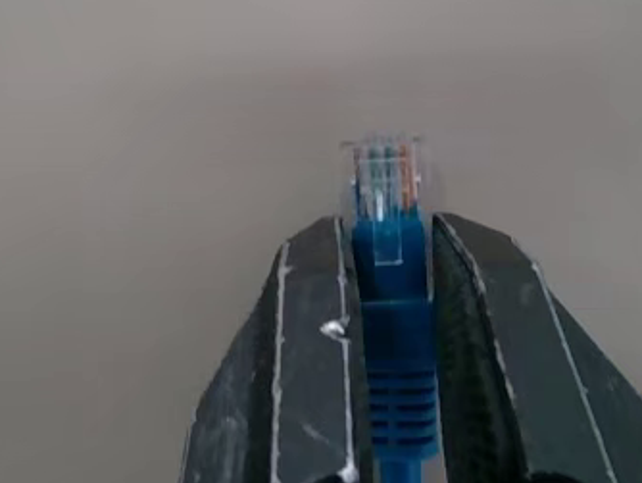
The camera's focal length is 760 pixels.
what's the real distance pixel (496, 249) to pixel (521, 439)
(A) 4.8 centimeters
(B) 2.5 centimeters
(B)
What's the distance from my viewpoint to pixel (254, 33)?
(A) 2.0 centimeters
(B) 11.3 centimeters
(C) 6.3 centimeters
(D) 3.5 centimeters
(B)
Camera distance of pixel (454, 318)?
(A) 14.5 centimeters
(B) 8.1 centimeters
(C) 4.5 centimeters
(B)
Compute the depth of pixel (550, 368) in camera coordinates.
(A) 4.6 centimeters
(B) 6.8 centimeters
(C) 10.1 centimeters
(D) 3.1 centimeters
(B)
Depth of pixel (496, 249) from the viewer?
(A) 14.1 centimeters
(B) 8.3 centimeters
(B)
